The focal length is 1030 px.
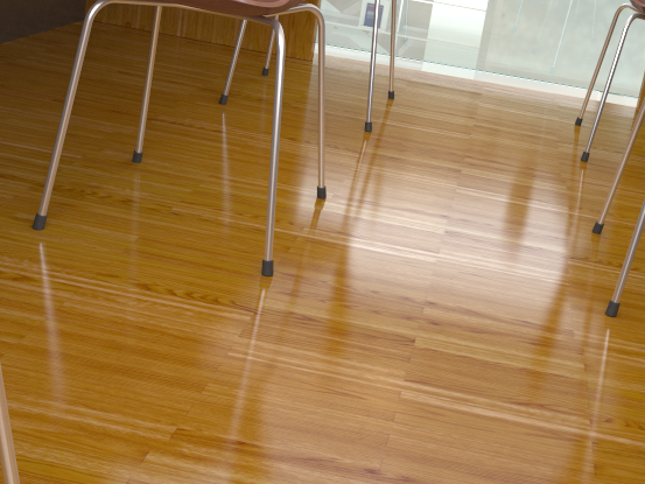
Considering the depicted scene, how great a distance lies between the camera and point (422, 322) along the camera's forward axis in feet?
4.86

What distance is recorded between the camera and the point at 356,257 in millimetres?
1686

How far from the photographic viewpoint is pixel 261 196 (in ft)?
6.26

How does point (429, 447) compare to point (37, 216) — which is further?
point (37, 216)

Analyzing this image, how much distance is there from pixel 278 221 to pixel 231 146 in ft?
1.44

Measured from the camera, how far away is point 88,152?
2012 millimetres

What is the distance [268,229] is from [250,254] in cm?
10

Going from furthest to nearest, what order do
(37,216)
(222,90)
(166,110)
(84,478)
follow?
(222,90)
(166,110)
(37,216)
(84,478)

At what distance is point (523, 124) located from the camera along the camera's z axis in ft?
9.13

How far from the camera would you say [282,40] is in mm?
1505

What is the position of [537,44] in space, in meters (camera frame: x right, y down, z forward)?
(0.68, -0.62, 3.21)

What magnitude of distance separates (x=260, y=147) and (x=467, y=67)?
1256mm

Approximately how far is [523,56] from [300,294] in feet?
6.39

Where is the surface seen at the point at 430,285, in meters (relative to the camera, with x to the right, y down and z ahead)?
(0.17, 0.07, 1.62)

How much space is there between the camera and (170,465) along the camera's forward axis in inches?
42.3

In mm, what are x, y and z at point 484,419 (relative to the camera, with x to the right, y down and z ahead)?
(195, 213, 1243)

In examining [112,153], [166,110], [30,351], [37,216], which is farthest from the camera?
[166,110]

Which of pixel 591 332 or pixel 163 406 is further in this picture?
pixel 591 332

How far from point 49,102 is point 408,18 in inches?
52.1

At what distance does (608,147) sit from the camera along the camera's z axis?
2668mm

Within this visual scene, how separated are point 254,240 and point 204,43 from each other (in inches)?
64.7

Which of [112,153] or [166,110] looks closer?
[112,153]

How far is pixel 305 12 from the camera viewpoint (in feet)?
10.3
